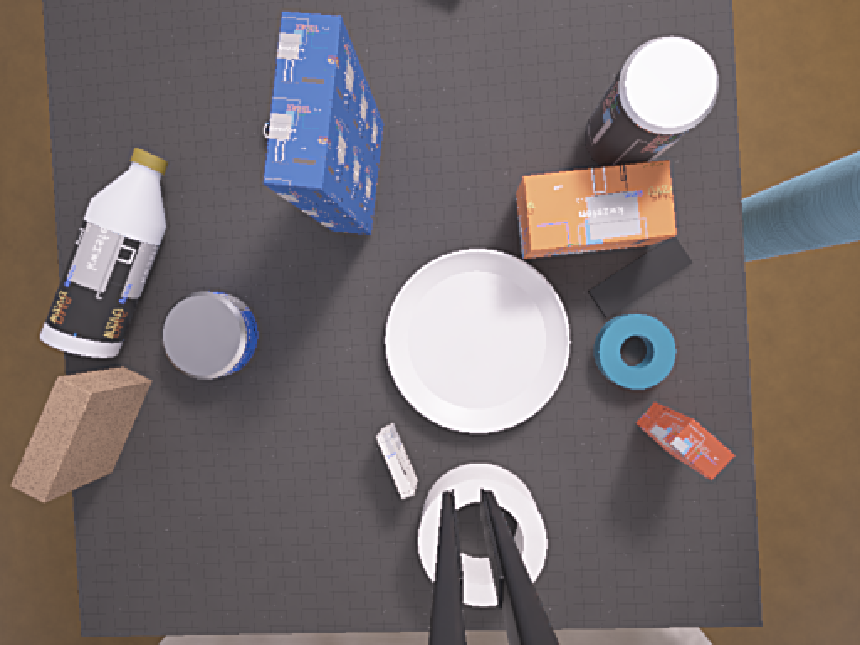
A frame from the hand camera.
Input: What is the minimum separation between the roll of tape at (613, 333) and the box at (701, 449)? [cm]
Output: Approx. 2.1 centimetres
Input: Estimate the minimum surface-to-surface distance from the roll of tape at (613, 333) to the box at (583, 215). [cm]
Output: Approx. 6.5 centimetres
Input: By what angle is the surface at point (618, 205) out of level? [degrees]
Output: Approx. 0 deg
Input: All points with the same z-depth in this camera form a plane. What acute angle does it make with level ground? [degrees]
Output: Approx. 3 deg
